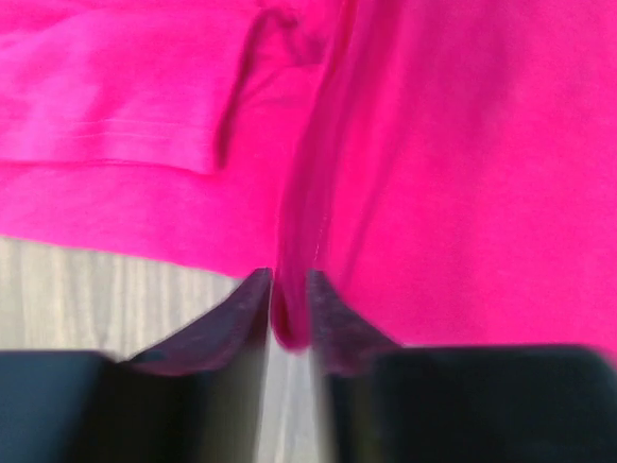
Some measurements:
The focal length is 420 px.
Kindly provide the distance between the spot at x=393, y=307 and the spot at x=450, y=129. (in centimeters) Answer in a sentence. The spot at x=393, y=307 and the spot at x=450, y=129 sit about 8.7 cm from each other.
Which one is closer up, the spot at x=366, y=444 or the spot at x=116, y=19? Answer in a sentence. The spot at x=366, y=444 and the spot at x=116, y=19 differ in depth, and the closer of them is the spot at x=366, y=444.
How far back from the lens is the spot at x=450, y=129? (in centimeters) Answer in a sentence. The camera sees the spot at x=450, y=129 at a depth of 18.7 cm.
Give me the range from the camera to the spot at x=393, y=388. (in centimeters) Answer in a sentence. The z-distance from the camera to the spot at x=393, y=388 is 3.2 cm.
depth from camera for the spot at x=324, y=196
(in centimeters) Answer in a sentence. The spot at x=324, y=196 sits 19.8 cm from the camera.
